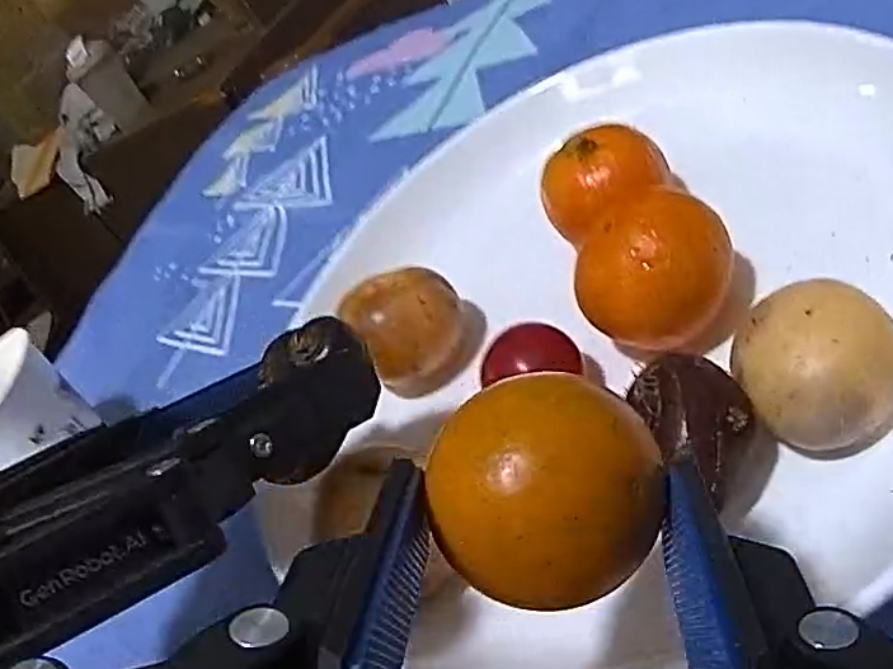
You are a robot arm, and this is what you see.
The span of the orange fruit located at [545, 470] from edge to edge is 0.036 m.
The paper cup is at a depth of 0.302 m.
